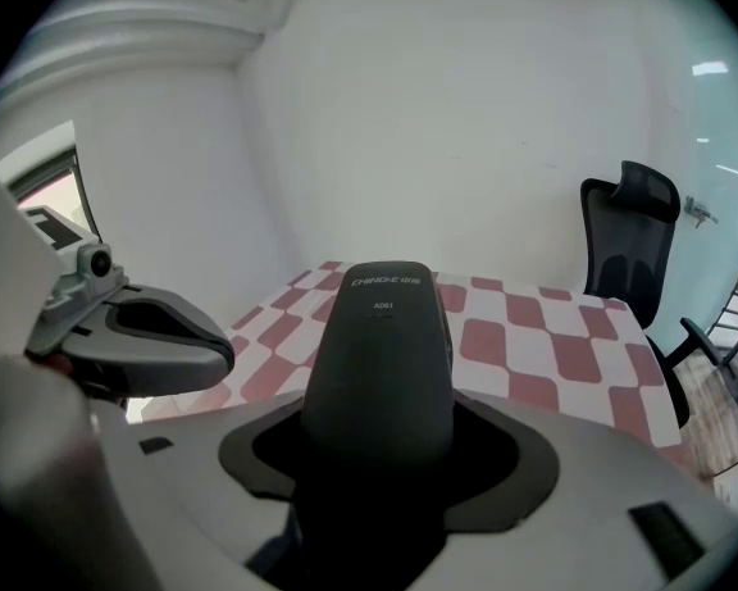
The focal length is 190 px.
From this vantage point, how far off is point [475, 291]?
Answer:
Around 34.1 cm.
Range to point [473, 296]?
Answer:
Around 33.0 cm.
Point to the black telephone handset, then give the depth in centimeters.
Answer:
[383, 348], 7.8 cm
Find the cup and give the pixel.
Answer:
No cup visible.
